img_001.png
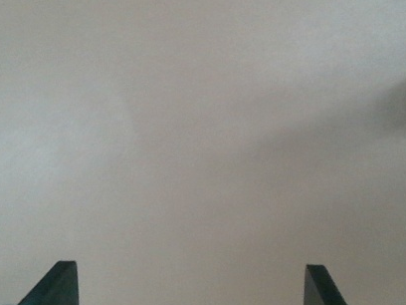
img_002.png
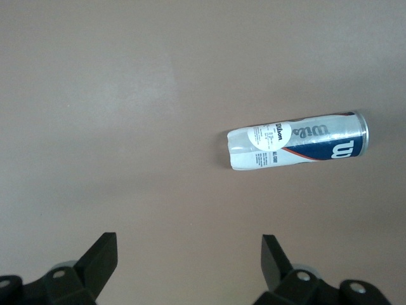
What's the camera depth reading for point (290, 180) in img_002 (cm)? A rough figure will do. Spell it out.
Forty-eight centimetres.
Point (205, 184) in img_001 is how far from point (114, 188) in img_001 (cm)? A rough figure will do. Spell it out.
Thirteen centimetres.
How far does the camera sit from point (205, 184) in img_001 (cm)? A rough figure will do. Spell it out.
Fifty-eight centimetres.
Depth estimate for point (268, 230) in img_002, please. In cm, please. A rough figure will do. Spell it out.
Fifty-one centimetres.
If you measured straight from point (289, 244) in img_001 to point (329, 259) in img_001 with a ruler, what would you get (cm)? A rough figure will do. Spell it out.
Seven centimetres.
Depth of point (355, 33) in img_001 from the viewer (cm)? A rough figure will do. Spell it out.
Fifty-seven centimetres.
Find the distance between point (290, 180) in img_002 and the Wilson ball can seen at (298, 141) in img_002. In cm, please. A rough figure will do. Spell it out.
Twelve centimetres.
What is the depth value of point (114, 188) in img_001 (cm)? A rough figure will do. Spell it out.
Fifty-seven centimetres.
